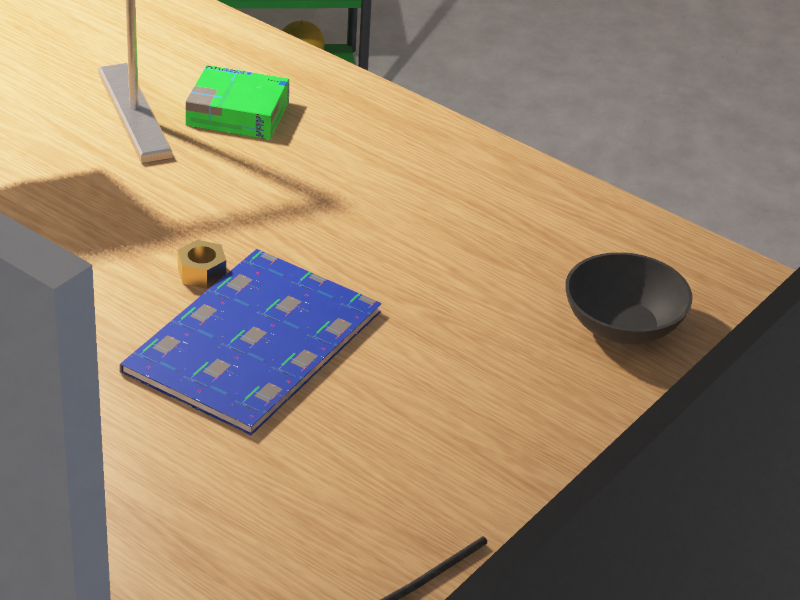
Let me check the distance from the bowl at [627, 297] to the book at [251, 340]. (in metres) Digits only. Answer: 0.3
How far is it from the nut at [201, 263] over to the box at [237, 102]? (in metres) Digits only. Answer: 0.2
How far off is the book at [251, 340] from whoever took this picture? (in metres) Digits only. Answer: 1.6
